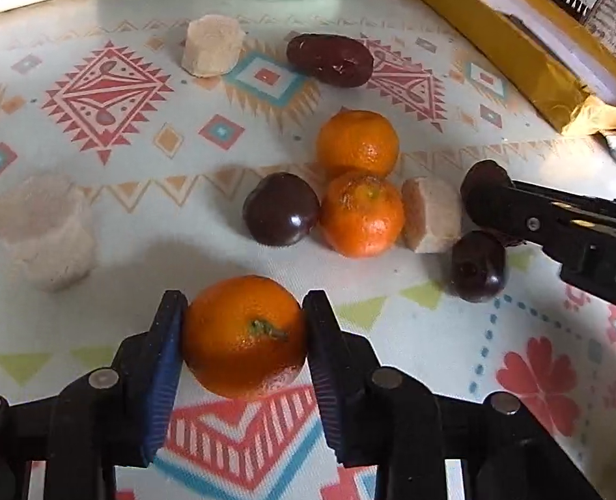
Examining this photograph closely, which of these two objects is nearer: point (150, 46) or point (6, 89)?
point (6, 89)

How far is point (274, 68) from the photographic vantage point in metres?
0.222

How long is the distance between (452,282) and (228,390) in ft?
0.345

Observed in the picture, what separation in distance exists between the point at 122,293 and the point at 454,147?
189 millimetres

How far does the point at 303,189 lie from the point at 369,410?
0.087m

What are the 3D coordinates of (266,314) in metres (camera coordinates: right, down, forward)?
(-0.011, 0.017, 0.106)

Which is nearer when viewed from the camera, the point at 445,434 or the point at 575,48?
the point at 445,434

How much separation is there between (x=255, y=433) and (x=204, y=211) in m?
0.088

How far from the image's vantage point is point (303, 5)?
0.284 metres

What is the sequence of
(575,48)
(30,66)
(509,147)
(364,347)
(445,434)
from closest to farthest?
(445,434) → (364,347) → (30,66) → (509,147) → (575,48)

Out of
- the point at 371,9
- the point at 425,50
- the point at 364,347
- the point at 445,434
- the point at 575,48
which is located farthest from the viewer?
the point at 575,48

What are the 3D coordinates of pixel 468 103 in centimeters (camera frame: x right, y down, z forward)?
(11.4, -9.6, 24.9)

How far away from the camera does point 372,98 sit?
0.739 feet

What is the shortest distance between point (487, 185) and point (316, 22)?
0.195 metres

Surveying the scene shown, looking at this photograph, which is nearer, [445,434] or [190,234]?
[445,434]

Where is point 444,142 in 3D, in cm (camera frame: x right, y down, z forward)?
(8.1, -5.9, 21.7)

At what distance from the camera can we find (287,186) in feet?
0.470

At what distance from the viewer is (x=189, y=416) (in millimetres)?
115

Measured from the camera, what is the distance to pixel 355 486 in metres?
0.114

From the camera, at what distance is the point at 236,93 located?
0.202 m

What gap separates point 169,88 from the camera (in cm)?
19.4

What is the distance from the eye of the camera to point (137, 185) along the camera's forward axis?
0.156 meters

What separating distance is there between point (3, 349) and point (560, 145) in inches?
13.78
